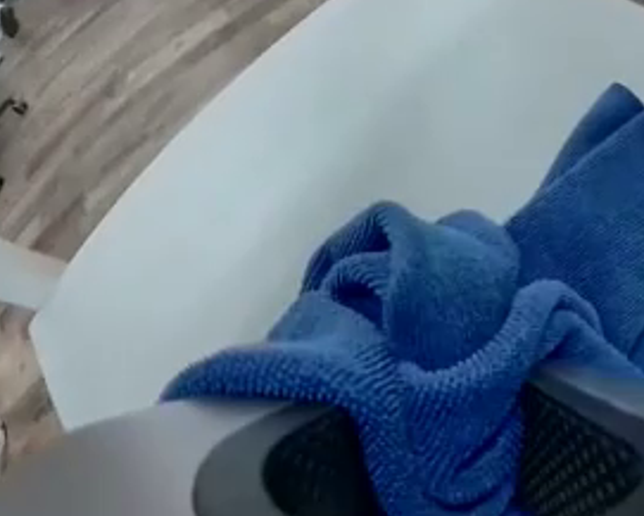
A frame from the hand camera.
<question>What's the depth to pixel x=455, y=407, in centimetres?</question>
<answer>About 7.8 cm.</answer>
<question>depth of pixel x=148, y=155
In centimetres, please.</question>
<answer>About 95.5 cm.</answer>
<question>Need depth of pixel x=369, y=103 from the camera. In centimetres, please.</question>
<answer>About 17.4 cm.</answer>
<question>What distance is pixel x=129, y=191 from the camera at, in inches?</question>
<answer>About 8.9 in.</answer>
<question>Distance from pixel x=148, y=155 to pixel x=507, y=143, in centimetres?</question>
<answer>About 100.4 cm.</answer>
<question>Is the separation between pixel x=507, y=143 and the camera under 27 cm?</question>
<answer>Yes.</answer>
